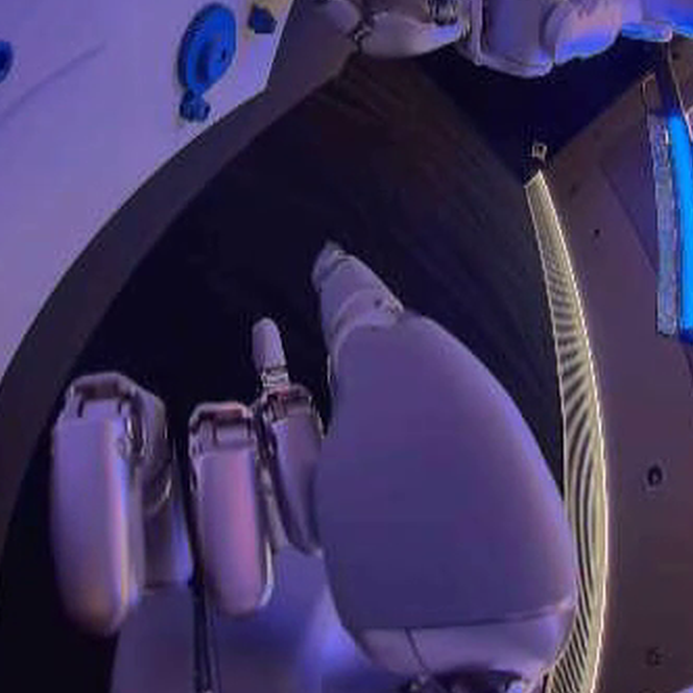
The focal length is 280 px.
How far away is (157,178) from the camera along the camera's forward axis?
21.7 centimetres

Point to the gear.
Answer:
(205, 46)

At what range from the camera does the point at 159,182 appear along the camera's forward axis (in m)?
0.223

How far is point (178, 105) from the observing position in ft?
0.584

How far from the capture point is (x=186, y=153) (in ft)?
0.798

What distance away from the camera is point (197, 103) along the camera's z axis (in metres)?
0.183

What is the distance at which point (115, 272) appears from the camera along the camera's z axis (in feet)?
0.702

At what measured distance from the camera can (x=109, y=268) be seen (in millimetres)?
201

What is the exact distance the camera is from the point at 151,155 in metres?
0.180
